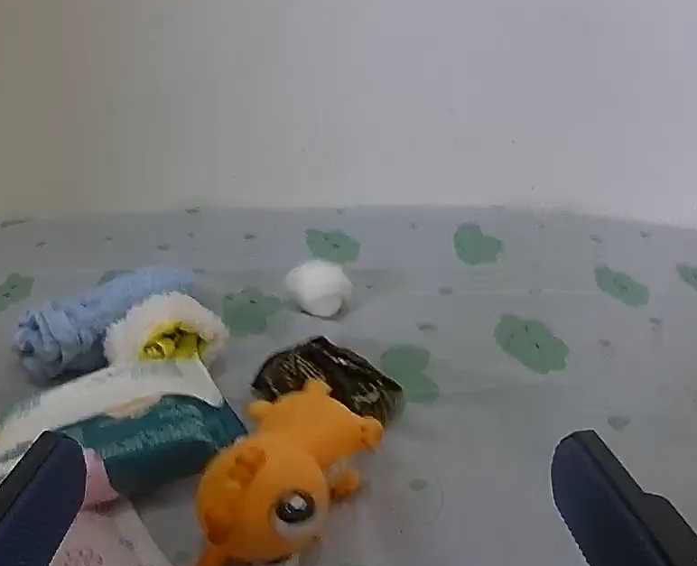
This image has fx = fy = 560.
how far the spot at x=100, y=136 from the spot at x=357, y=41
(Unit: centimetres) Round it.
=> 27 cm
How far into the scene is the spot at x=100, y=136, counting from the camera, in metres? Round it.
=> 0.51 m
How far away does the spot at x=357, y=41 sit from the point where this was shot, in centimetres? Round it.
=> 48 cm
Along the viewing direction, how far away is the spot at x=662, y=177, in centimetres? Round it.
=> 53 cm
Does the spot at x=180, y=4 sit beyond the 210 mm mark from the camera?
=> Yes
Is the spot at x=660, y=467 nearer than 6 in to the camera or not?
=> No
